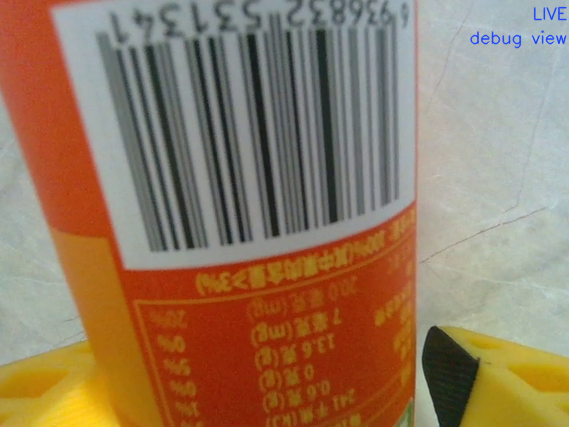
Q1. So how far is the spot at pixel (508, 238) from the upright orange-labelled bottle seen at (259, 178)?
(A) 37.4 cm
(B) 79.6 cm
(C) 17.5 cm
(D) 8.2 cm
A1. D

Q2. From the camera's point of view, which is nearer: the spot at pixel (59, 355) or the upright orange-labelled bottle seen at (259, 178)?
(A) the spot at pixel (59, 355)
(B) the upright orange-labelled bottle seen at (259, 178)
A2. B

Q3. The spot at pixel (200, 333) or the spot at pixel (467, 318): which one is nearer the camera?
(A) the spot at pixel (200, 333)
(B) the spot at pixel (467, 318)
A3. A

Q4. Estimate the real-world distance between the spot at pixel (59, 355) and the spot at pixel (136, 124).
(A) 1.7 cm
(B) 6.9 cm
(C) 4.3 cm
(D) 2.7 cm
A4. B

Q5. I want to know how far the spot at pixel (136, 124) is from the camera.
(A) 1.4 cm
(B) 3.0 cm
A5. B

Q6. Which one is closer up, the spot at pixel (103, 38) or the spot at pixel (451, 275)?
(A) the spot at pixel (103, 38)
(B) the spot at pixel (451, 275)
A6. A

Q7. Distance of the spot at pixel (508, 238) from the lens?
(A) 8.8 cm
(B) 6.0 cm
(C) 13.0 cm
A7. A

